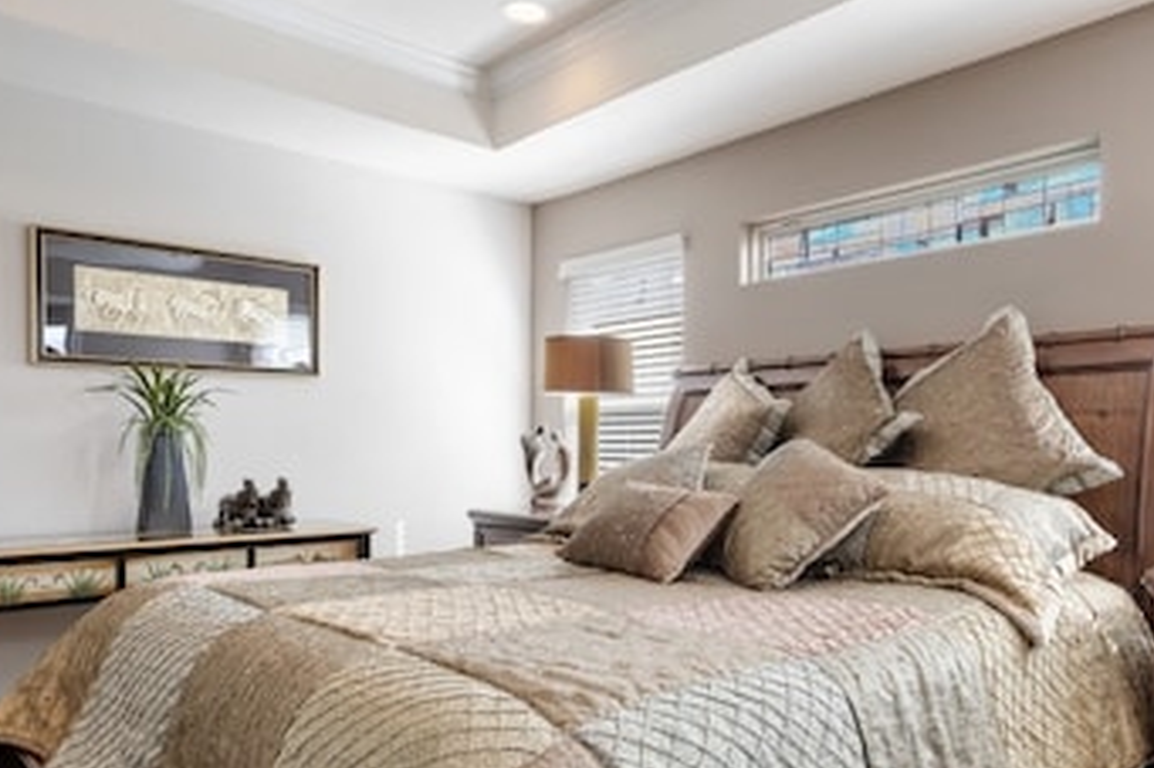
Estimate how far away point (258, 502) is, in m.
3.807
